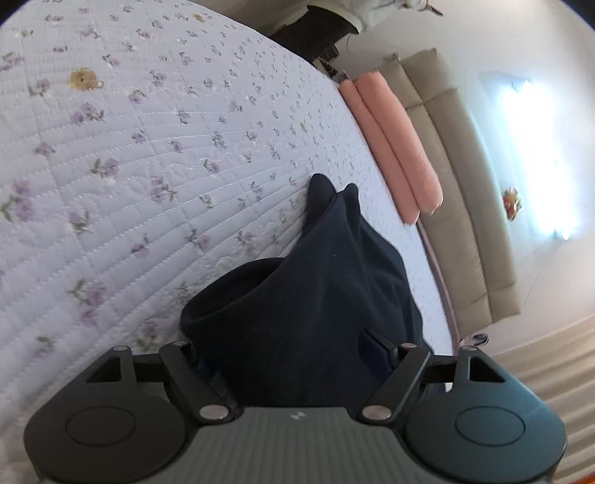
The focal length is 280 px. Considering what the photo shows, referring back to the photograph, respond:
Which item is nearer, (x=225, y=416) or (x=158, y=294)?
(x=225, y=416)

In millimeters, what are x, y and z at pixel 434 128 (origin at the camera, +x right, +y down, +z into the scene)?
(811, -793, 1366)

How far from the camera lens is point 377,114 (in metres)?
0.92

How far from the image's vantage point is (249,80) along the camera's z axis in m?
0.32

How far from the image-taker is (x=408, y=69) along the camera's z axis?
4.171 feet

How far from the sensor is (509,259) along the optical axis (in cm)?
151.1

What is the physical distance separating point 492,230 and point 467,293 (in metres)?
0.48

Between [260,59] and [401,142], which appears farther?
[401,142]

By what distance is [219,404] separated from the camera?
0.201 feet

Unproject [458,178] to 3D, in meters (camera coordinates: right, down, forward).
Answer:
(0.975, -0.506, 1.431)

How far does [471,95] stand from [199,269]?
200.9cm

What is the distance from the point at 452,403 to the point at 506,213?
2.05m

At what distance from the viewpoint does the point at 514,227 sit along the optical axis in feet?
5.11

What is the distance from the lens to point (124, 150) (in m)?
0.14

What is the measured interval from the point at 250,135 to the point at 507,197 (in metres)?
1.95

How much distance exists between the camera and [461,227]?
59.86 inches

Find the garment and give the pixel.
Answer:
(316, 298)

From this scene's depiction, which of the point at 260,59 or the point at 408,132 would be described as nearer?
the point at 260,59
